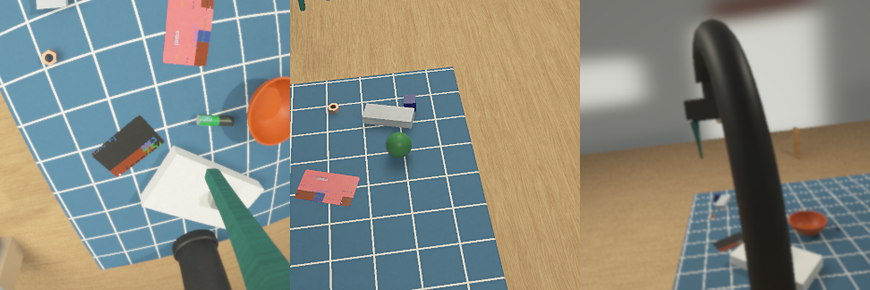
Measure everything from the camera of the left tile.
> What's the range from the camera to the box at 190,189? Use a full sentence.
From the look of it, the box at 190,189 is 14.2 inches from the camera.
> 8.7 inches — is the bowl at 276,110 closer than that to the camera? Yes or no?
No
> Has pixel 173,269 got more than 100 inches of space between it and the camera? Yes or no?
No
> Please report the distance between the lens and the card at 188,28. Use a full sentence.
The estimated depth of the card at 188,28 from the camera is 10.6 inches.
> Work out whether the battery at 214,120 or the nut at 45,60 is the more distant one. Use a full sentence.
Out of the battery at 214,120 and the nut at 45,60, the one further from the camera is the battery.
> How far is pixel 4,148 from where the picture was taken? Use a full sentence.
From the viewpoint of this photo, pixel 4,148 is 39.0 inches away.
